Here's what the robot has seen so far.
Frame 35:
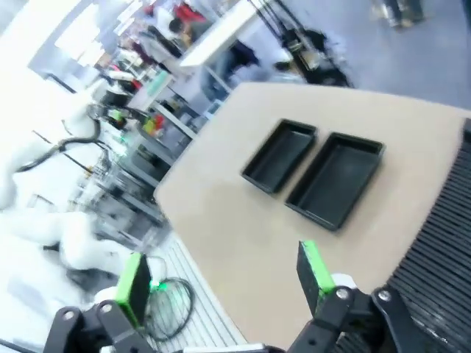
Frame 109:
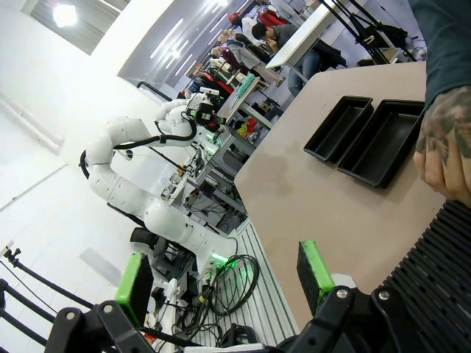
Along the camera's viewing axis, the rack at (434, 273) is 23 cm out.
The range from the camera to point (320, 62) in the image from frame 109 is 256 cm.
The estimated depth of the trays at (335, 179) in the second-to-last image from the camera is 51 cm.
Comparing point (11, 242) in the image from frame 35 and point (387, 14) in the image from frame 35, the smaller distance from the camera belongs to point (387, 14) in the image from frame 35.
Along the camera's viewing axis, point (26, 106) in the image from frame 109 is 344 cm out.
